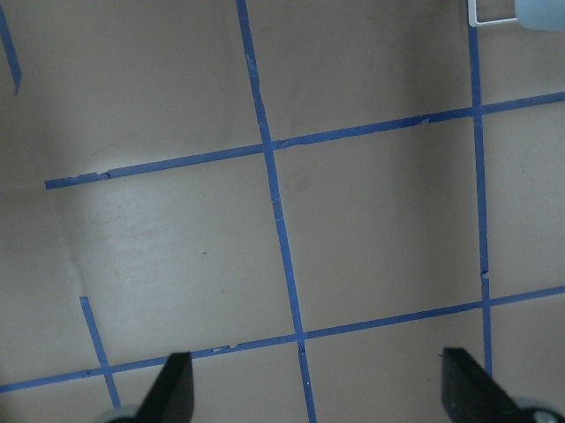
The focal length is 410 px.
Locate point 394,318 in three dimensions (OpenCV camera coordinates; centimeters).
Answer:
(13.8, 13.5, 51.8)

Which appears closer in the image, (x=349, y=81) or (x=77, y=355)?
(x=349, y=81)

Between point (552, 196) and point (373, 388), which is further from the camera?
point (373, 388)

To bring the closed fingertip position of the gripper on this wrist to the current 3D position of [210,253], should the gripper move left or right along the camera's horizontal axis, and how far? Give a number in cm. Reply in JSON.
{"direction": "left", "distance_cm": 9.9}

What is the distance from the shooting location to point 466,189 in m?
0.481

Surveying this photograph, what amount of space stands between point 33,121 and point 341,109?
332mm

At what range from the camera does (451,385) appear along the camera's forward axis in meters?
0.137

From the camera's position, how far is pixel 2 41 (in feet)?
1.373

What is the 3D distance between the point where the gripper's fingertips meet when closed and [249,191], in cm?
32.3

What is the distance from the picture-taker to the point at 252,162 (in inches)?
18.16

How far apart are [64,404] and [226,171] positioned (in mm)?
370

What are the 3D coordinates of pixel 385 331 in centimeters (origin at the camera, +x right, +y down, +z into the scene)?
(12.8, 15.3, 52.1)

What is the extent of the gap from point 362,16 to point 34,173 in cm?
39.3

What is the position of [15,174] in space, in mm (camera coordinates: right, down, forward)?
(-297, -41, 451)

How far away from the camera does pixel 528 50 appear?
446 mm

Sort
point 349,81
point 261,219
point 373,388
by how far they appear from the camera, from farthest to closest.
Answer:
1. point 373,388
2. point 261,219
3. point 349,81

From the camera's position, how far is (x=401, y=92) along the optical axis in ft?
1.479

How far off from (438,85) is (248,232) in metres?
0.268

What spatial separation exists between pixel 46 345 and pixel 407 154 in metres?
0.491

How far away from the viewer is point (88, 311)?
494mm

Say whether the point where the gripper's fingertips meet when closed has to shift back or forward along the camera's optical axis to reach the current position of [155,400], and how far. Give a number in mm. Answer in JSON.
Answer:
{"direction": "back", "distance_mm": 47}

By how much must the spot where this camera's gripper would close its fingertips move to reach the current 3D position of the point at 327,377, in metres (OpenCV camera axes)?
(0.044, 0.158, 0.372)

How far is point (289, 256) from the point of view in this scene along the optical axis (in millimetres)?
490

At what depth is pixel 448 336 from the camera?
52.6 cm

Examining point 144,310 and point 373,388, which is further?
point 373,388

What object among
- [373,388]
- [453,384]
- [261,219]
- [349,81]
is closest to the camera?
[453,384]

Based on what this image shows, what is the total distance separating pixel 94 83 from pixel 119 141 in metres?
0.064
